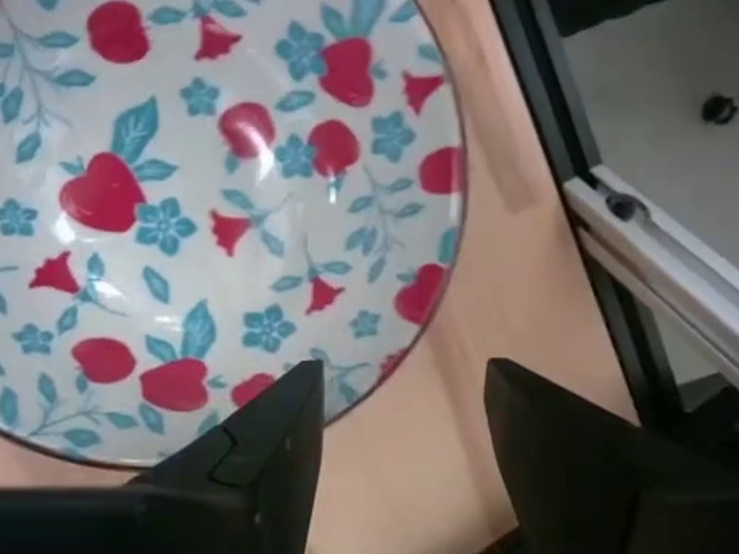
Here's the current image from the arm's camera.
If I want the fingers aimed exactly at the floral mini bowl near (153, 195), how do I shift them without going forward, in centimetres? Format: JSON Positive means right and up.

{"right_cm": -6.6, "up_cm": 3.3}

How far ahead of your fingertips is the floral mini bowl, counting only the way the gripper faces, in centimetres? Format: JSON

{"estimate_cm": 4.4}

